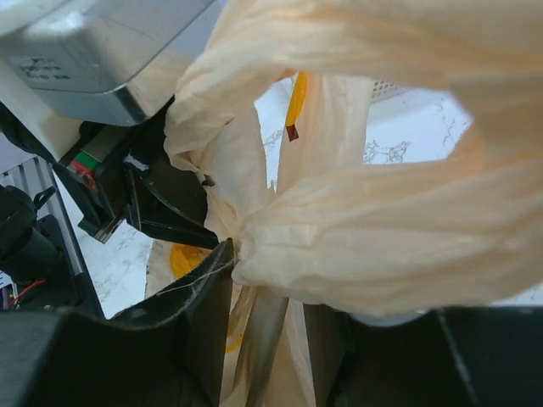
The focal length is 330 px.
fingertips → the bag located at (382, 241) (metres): 0.074
